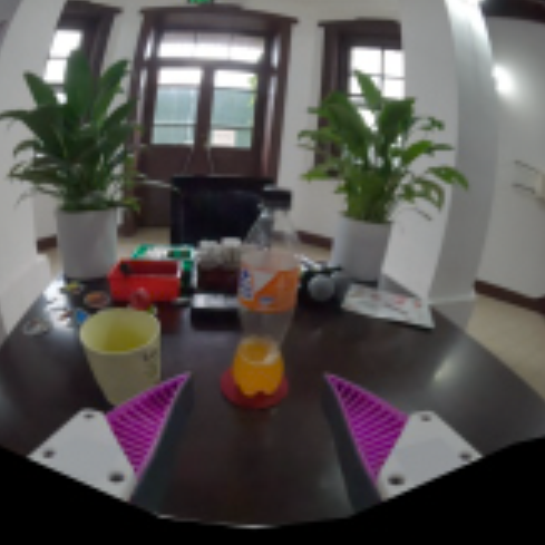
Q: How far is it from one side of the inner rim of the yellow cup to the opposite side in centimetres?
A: About 8.3cm.
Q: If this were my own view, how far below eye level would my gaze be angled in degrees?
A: About 21 degrees.
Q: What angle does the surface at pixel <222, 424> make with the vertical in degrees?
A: About 90 degrees.
